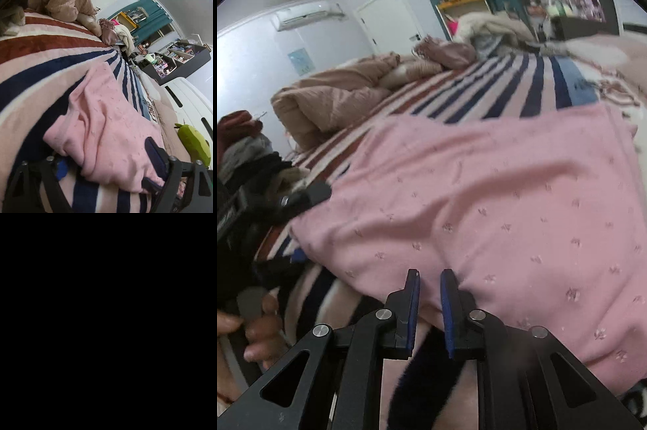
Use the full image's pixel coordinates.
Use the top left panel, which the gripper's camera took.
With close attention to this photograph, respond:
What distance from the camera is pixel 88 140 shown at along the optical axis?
0.347 feet

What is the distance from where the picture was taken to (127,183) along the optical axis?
0.104 m

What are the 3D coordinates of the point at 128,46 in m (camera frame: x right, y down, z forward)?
(0.388, -1.089, 1.565)

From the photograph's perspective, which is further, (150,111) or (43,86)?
(150,111)

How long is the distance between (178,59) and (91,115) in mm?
2029

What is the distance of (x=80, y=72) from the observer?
22.4 cm

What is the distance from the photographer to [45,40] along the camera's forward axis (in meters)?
0.176

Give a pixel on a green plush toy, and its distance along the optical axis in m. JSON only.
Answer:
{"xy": [194, 144], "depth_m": 0.400}

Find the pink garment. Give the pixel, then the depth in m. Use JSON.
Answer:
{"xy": [105, 124], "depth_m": 0.136}

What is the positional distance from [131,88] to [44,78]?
0.491 m

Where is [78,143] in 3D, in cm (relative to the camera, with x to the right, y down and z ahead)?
(-2.9, 3.7, 9.3)

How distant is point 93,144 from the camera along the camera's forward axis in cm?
10.6

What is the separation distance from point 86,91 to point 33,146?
113mm

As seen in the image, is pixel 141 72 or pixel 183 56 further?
pixel 183 56

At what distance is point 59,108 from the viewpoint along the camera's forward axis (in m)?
0.128

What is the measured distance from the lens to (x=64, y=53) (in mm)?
216

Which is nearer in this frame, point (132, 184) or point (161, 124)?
point (132, 184)

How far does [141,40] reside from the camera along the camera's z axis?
2.224m

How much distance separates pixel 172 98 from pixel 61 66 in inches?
52.59
